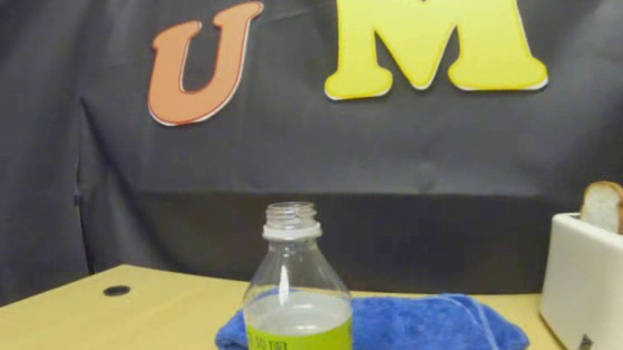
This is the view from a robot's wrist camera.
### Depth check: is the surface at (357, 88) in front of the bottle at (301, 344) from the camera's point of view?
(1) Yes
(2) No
(2)

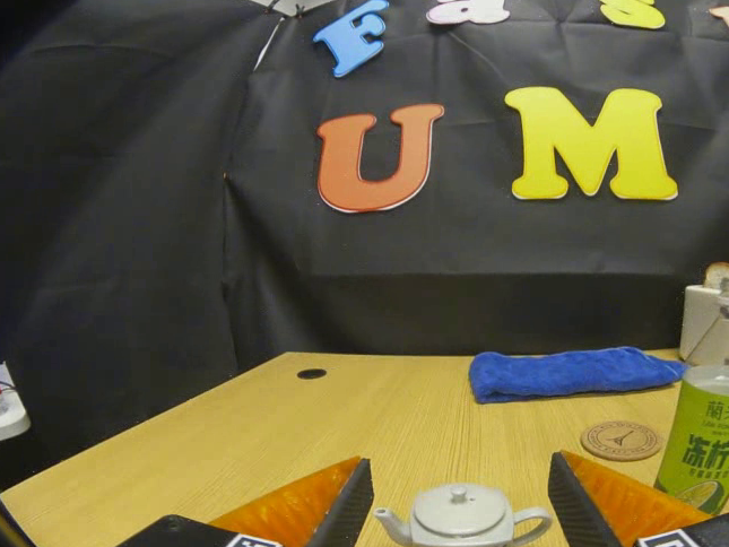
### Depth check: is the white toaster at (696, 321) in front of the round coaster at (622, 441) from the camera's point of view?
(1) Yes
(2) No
(2)

